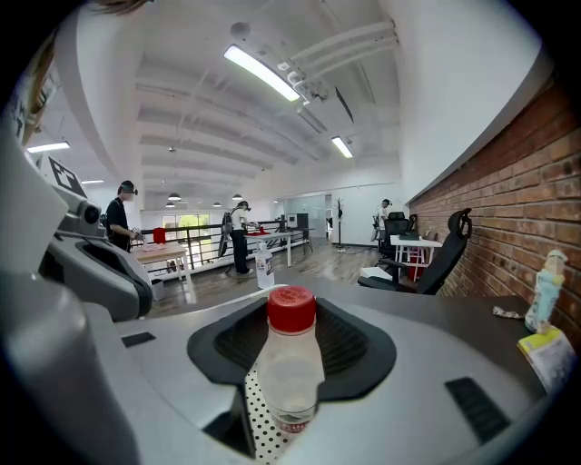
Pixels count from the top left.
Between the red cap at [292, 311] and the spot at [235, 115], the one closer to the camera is the red cap at [292, 311].
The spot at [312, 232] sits 5.59 meters from the camera.
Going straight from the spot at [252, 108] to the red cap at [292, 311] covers 3.60 meters.
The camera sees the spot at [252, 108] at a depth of 2.29 meters.
